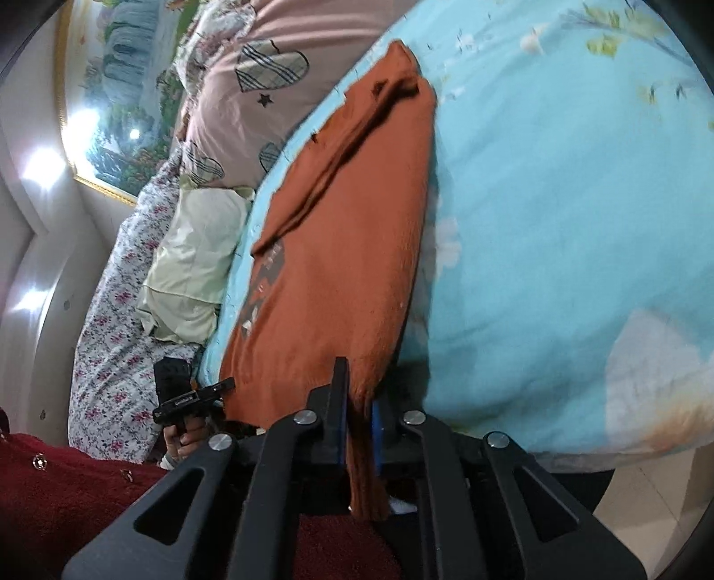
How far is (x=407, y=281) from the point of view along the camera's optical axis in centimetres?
12.3

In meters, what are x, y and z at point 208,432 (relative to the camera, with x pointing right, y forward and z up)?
(-0.257, 0.385, -0.245)

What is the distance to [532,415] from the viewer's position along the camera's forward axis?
0.07 m

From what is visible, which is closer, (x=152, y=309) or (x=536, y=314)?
(x=536, y=314)

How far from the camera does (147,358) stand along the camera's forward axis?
65.8 centimetres

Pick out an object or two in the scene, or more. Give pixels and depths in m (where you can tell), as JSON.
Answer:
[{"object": "pale green pillow", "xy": [196, 258], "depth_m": 0.770}, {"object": "sweater", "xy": [348, 249], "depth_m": 0.198}, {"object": "blue bedcover", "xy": [557, 222]}, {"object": "floral sheet", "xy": [116, 321]}]

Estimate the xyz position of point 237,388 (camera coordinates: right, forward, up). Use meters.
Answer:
(-0.188, 0.392, -0.153)

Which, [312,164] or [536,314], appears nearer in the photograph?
[536,314]

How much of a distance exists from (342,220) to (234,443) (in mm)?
208

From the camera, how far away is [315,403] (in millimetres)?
90

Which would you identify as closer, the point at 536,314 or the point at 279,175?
the point at 536,314

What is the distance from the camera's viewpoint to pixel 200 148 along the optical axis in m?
0.74

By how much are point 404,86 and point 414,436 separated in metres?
0.30

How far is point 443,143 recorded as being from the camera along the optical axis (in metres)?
0.14

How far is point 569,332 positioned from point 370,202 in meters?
0.16

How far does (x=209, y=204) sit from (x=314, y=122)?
0.52 meters

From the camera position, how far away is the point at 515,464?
0.05 m

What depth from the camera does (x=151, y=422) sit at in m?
0.51
